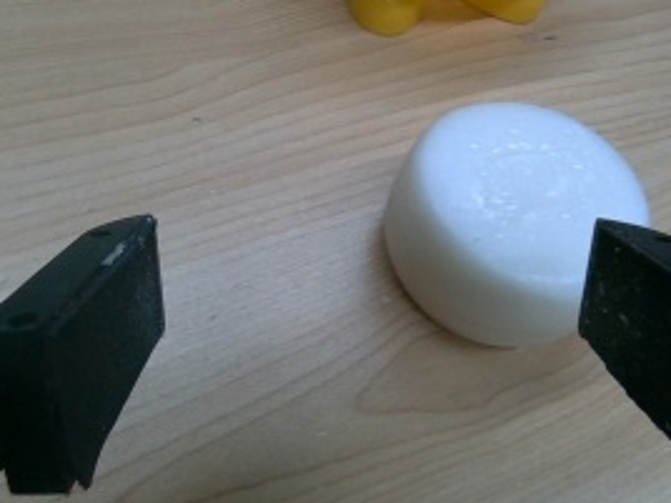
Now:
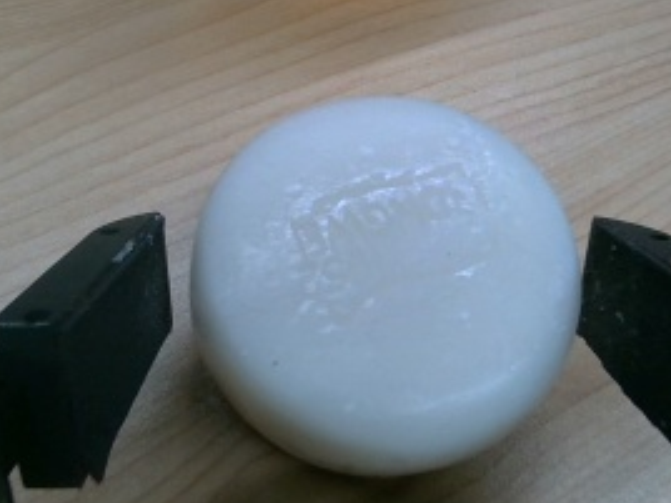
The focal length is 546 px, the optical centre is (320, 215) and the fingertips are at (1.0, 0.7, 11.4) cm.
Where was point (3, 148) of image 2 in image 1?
[221, 124]
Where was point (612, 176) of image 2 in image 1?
[647, 185]
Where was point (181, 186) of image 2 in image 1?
[351, 161]
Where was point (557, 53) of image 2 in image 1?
[605, 99]
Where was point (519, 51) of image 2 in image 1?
[578, 95]
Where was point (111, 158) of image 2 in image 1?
[299, 138]
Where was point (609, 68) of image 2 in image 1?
[643, 113]
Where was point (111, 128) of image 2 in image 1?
[296, 118]
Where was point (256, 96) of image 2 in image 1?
[396, 107]
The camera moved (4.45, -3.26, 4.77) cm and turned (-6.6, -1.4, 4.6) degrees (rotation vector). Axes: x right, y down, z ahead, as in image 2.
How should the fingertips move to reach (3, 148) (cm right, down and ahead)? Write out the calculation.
Match in image 1: (221, 124)
Lens distortion: small
Without the rotation = (221, 124) rotated by (6.6, 1.4, -4.6) degrees = (223, 66)
Shift in x = 223 - 3 = 220 px
Pixels from centre = 223 - 320 = -97 px
Depth = (focal length · move right - pixels from centre · move ahead) / shift = (546 · 4.45 - (-97) · 4.77) / 220 = (2429.7 - (-462.69)) / 220 = 2892.39 / 220 = 13.1 cm
Right of the camera = (x - centre x) · depth / focal length = (3 - 320) · 13.1 / 546 = -7.6 cm
Down from the camera = (y - centre y) · depth / focal length = (148 - 215) · 13.1 / 546 = -1.6 cm
From the fingertips = (right, down, depth) - fingertips = (-7.6, -1.6, 13.1) - (1.0, 0.7, 11.4) = (-8.6, -2.3, 1.7) cm
Between the fingers? no
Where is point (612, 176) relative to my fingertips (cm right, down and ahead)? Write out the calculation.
Match in image 1: (647, 185)
Lens distortion: small
Without the rotation = (647, 185) rotated by (6.6, 1.4, -4.6) degrees = (665, 93)
Shift in y = 93 - 176 = -83 px
Pixels from centre = 93 - 215 = -122 px
Depth = (focal length · move down - pixels from centre · move ahead) / shift = (546 · (-3.26) - (-122) · 4.77) / (-83) = (-1779.96 - (-581.94)) / (-83) = -1198.02 / (-83) = 14.4 cm
Right of the camera = (x - centre x) · depth / focal length = (612 - 320) · 14.4 / 546 = 7.7 cm
Down from the camera = (y - centre y) · depth / focal length = (176 - 215) · 14.4 / 546 = -1.0 cm
From the fingertips = (right, down, depth) - fingertips = (7.7, -1.0, 14.4) - (1.0, 0.7, 11.4) = (6.7, -1.7, 3.0) cm
Between the fingers? no
